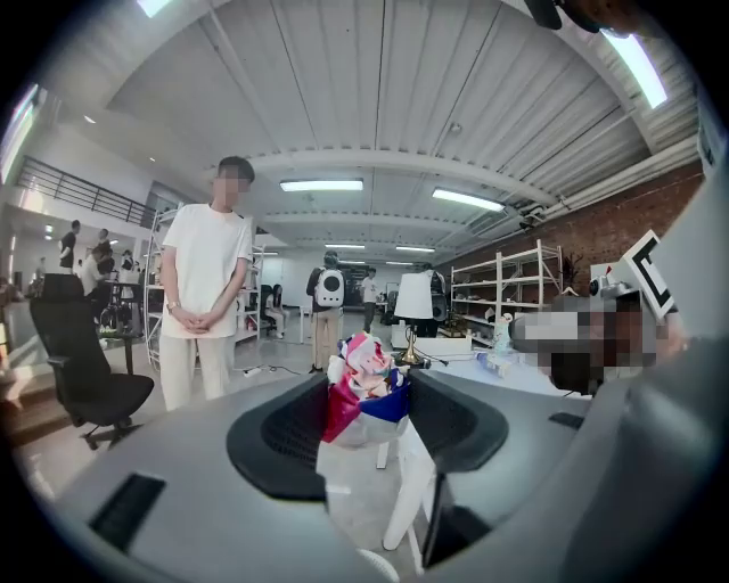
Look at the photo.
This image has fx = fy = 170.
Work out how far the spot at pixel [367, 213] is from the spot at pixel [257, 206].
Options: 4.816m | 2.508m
2.508m
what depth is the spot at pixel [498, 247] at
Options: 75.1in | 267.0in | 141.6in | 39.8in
141.6in
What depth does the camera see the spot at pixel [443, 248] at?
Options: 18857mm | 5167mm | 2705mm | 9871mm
5167mm
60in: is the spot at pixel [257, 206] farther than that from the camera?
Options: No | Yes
Yes
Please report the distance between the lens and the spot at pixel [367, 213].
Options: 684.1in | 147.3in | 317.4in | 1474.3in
147.3in
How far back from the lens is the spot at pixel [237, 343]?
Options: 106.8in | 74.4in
106.8in
